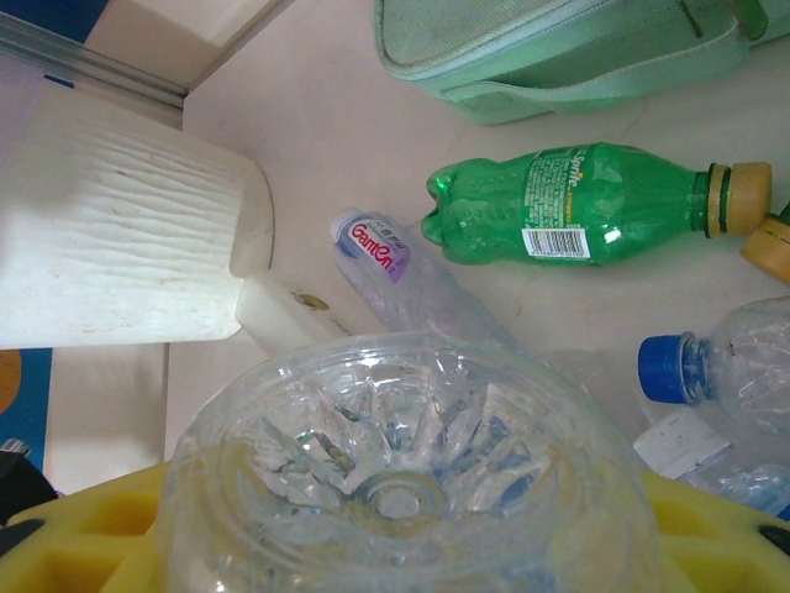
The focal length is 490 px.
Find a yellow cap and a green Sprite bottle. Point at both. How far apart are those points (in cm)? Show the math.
Yellow cap: pixel (747, 194), depth ≈ 18.9 cm
Green Sprite bottle: pixel (594, 204), depth ≈ 21.5 cm
Offset in the image plane ≈ 5.0 cm
Depth offset = 21.5 - 18.9 = 2.6 cm
Straight-line distance = √(offset in the image plane² + depth offset²) = √(5.0² + 2.6²) = 5.6 cm
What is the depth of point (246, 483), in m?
0.068
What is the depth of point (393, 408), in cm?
8.7
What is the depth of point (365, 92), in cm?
42.3
